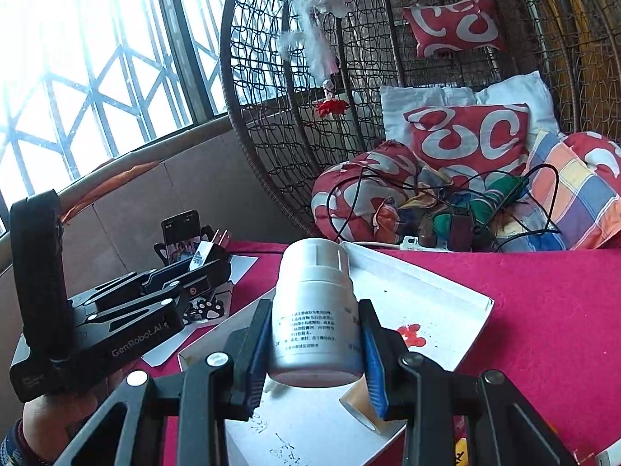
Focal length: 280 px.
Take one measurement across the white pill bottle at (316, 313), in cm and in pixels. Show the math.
Physical size ≈ 3.3 cm
Edges: (272, 313), (358, 313)
Size in the image = 358 - 272 = 86 px
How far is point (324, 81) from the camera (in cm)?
57.3
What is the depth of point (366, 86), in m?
0.791
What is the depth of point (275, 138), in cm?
60.4
